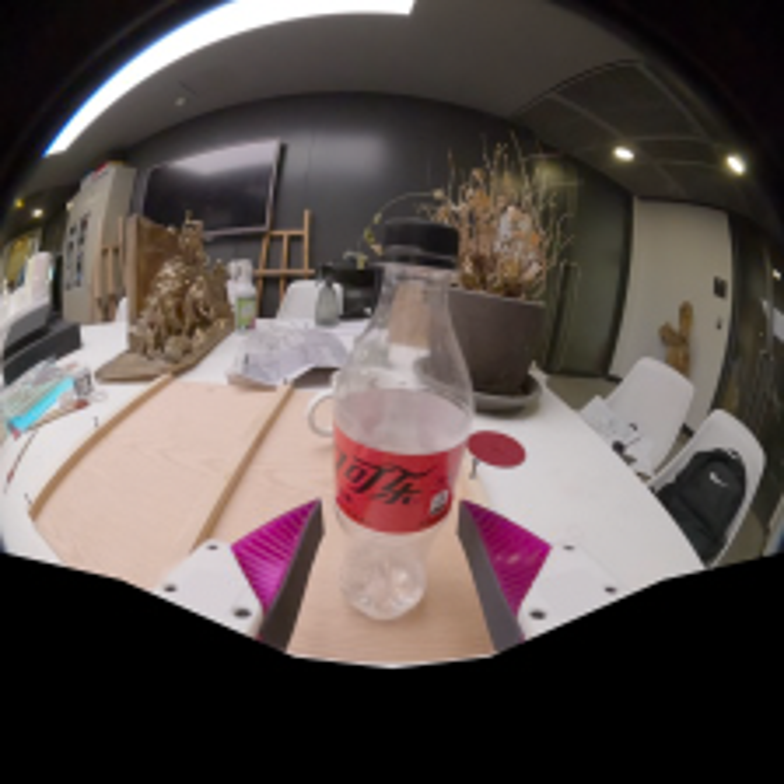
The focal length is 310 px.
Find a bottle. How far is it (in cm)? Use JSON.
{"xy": [404, 400], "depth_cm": 11.0}
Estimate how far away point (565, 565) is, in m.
0.079
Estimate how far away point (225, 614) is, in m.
0.055
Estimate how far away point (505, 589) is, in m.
0.078
